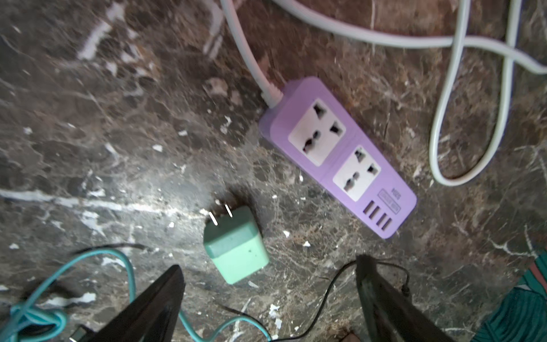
Measured point to point, the green charger block located at 232,240 and the purple power strip located at 386,203 are 13.7cm apart.
The purple power strip has a width of 4.9cm.
The true width of the green charger block is 4.0cm.
